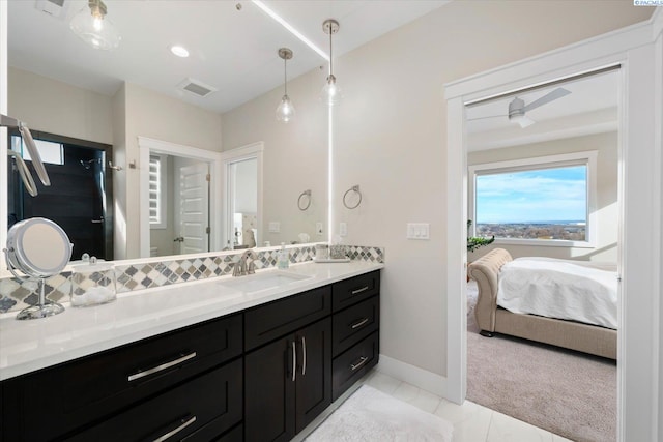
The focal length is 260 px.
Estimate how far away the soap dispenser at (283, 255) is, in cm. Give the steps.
Edges: (283, 242), (283, 269)
Real size: about 20.4 cm
Apparent size = 269 - 242 = 27 px
Depth = focal length * real size / apparent size = 260 * 20.4 / 27 = 196.4 cm
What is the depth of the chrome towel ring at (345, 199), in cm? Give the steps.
Edges: (352, 185), (352, 209)
Real size: about 21.2 cm
Apparent size = 209 - 185 = 24 px
Depth = focal length * real size / apparent size = 260 * 21.2 / 24 = 229.7 cm
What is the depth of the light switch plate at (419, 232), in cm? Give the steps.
Edges: (406, 231), (429, 231)
Real size: about 17.1 cm
Apparent size = 429 - 406 = 23 px
Depth = focal length * real size / apparent size = 260 * 17.1 / 23 = 193.3 cm
